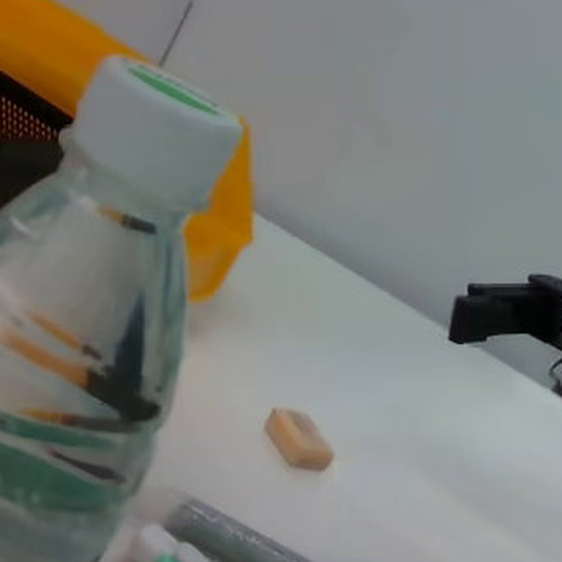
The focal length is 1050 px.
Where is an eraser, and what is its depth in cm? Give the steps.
Pixel: (300, 440)
Endpoints: (275, 408), (321, 471)
Span in the image = √((321 - 275)² + (471 - 408)²) = 78 px
True span ≈ 3.7 cm
Distance from the camera = focal length × true span / span in the image = 1050 × 3.7 / 78 = 49.8 cm
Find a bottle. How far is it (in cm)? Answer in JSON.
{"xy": [16, 419], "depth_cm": 19.2}
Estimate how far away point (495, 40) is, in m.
0.855
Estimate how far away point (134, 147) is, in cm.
20.1
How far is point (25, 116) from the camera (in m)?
0.443
